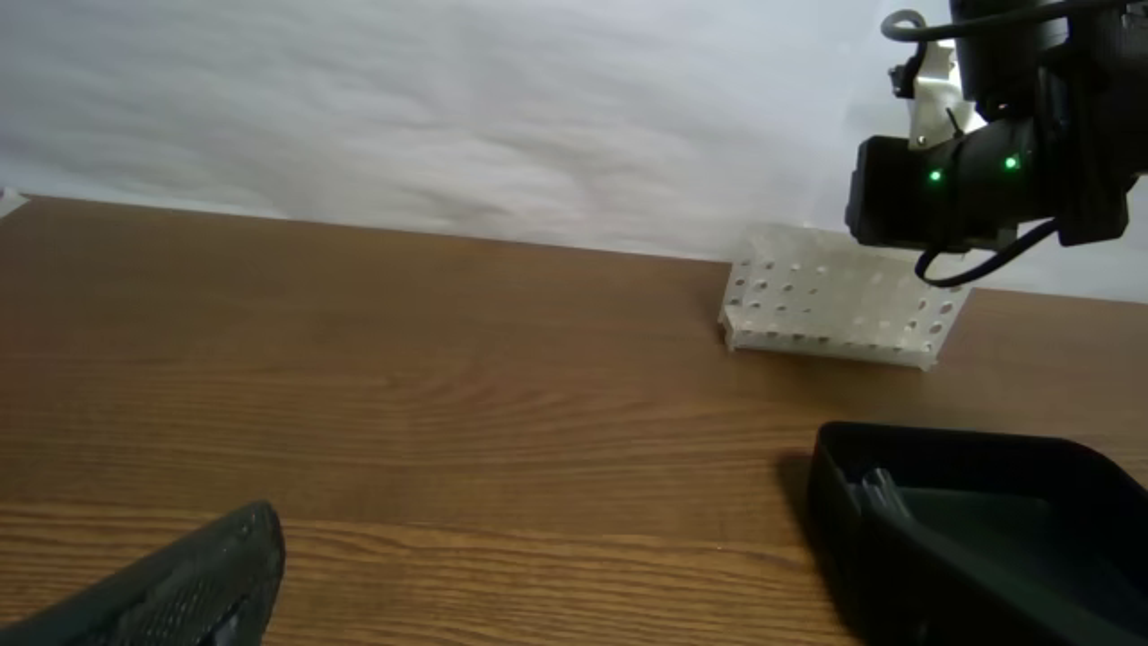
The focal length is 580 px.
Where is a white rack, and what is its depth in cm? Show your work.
Location: (834, 309)
Opposite edges: (727, 284), (960, 308)
Size in pixels = √((960 - 727)² + (308 - 284)²) = 234 px
Real size ≈ 18.6 cm
Distance from the camera = focal length × real size / size in pixels = 580 × 18.6 / 234 = 46.1 cm
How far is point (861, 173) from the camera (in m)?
0.37
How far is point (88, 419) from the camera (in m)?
0.34
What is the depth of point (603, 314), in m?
0.52
